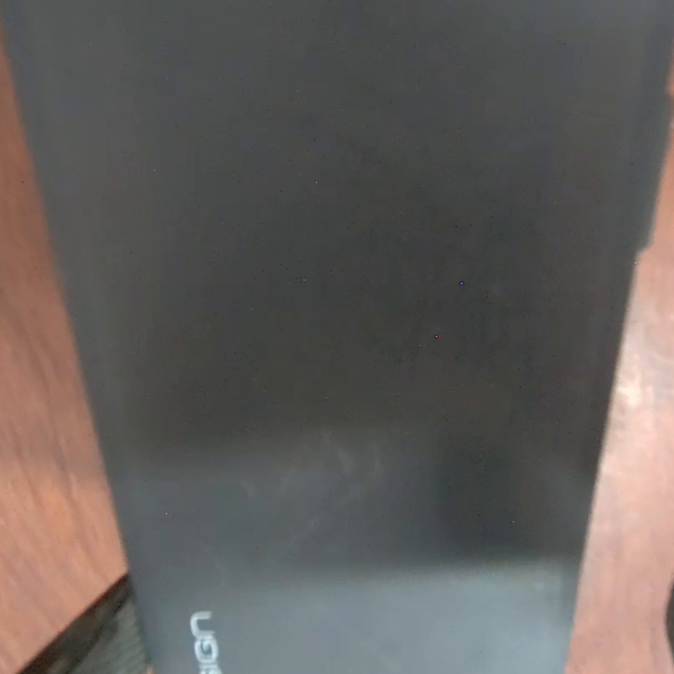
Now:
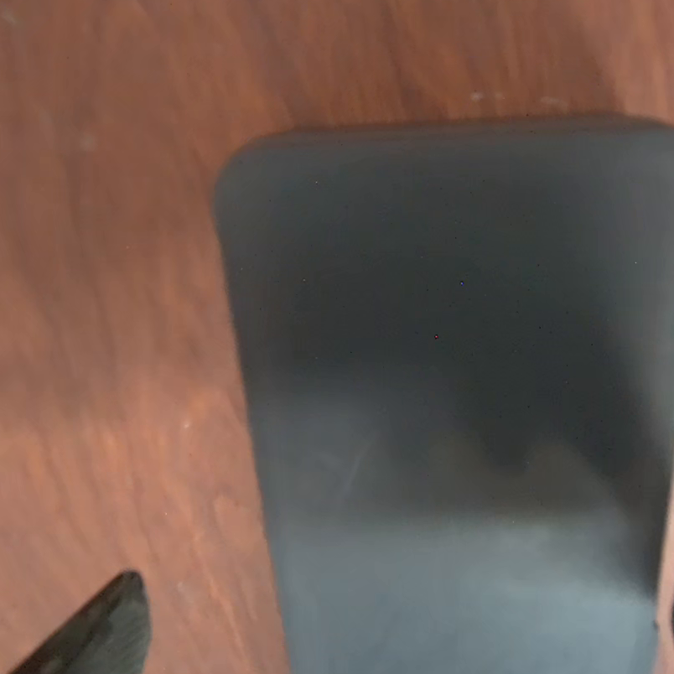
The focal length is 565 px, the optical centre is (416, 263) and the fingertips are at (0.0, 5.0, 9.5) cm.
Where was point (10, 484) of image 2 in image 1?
[18, 510]
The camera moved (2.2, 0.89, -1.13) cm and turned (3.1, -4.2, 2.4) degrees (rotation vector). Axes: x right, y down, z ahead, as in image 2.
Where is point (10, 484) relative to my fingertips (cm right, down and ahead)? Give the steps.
In image 1: (18, 510)
Lens distortion: small
With the camera's turn undone = (18, 510) rotated by (-3.1, 4.2, -2.4) degrees = (79, 550)
Parallax in x = 79 − 10 = 69 px
Pixels from centre = 79 − 416 = -337 px
Depth = (focal length × move right − pixels from centre × move ahead) / parallax = (565 × 2.2 − (-337) × (-1.13)) / 69 = (1243 − 380.81) / 69 = 862.19 / 69 = 12.5 cm
Right of the camera ≈ -9.0 cm
Down from the camera ≈ 4.5 cm
Offset = (right, down, depth) − fingertips = (-9.0, 4.5, 12.5) − (0.0, 5.0, 9.5) = (-9.0, -0.5, 3.0) cm
Is that point where the fingertips would close? no
